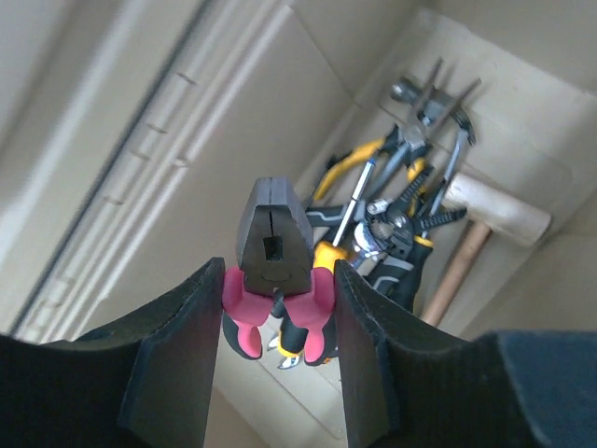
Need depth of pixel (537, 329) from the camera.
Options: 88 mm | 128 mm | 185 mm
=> 185 mm
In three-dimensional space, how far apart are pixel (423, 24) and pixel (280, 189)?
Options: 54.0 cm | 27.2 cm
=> 27.2 cm
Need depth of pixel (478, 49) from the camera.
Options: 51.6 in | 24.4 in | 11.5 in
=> 11.5 in
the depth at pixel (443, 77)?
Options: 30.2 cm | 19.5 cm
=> 30.2 cm
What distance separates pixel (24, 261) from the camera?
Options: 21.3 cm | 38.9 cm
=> 21.3 cm
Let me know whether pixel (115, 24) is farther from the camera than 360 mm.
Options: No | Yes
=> No
